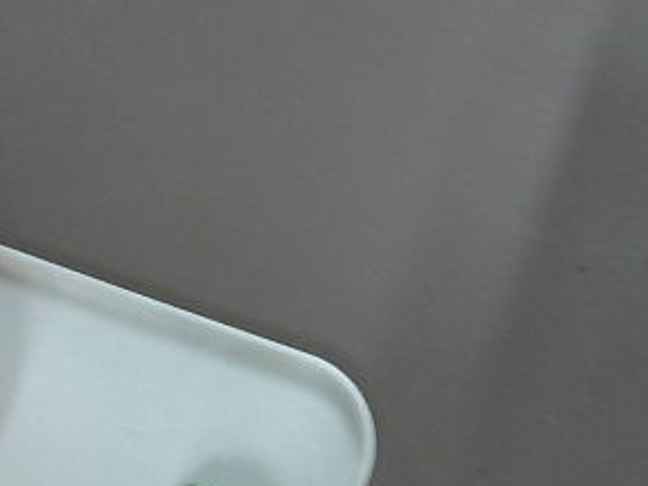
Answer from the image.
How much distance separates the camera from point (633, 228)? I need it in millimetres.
390 mm
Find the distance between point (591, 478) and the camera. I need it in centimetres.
36.3 cm
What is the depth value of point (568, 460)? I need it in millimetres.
366 mm
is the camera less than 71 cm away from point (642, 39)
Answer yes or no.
yes
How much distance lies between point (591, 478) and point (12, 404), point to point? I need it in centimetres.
22.4 cm
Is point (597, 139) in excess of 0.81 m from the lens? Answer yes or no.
no
